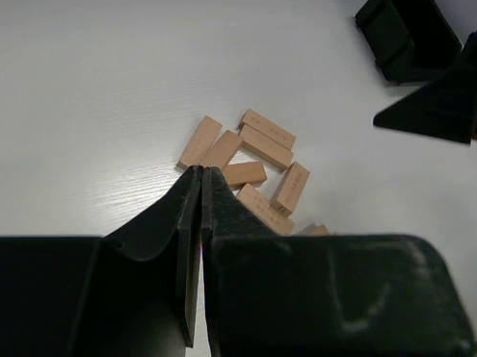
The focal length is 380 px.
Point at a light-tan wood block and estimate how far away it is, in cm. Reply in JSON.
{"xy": [257, 142], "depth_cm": 48.0}
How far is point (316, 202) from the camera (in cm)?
48.4
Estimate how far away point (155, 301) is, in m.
0.053
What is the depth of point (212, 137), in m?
0.458
